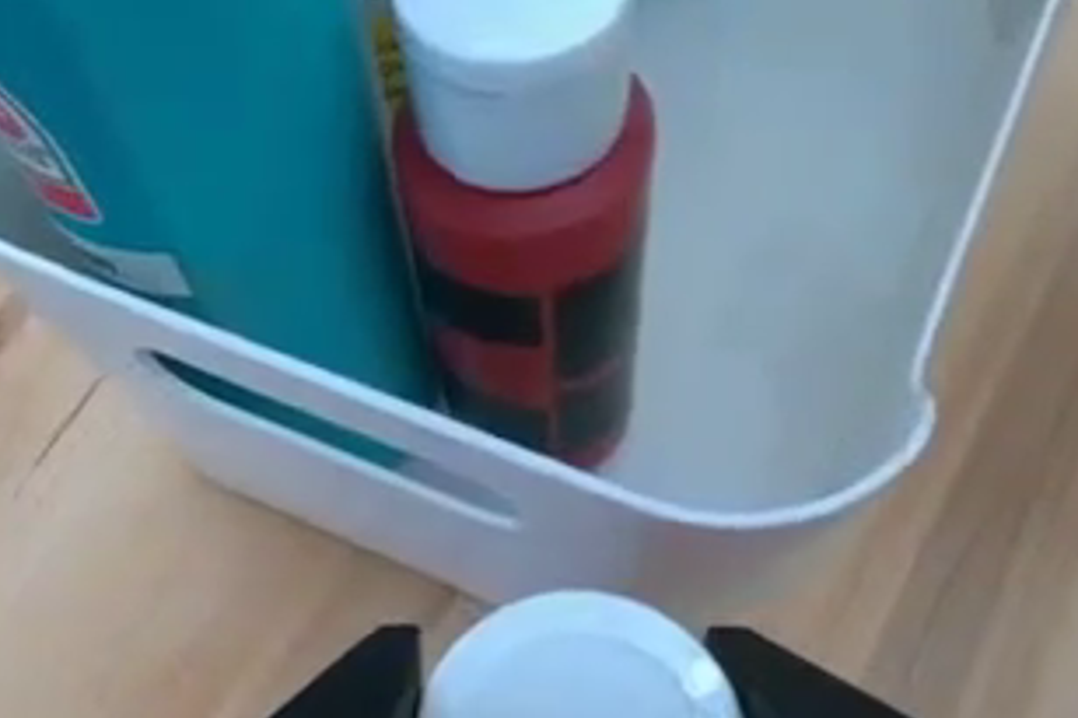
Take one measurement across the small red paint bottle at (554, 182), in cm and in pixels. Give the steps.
Actual span ≈ 3.1 cm
Edges: (397, 182), (649, 182)
Span in the image = 649 - 397 = 252 px
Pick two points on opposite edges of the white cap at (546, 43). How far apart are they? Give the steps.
Actual span ≈ 2.5 cm
Edges: (404, 43), (631, 43)
Span in the image = 631 - 404 = 227 px
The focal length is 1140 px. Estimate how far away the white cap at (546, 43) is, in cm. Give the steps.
Depth = focal length × actual span / span in the image = 1140 × 2.5 / 227 = 12.6 cm
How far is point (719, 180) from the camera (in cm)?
23.2
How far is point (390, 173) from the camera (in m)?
0.156
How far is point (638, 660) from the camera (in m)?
0.090
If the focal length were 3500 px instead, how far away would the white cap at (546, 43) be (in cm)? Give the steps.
Depth = focal length × actual span / span in the image = 3500 × 2.5 / 227 = 38.5 cm
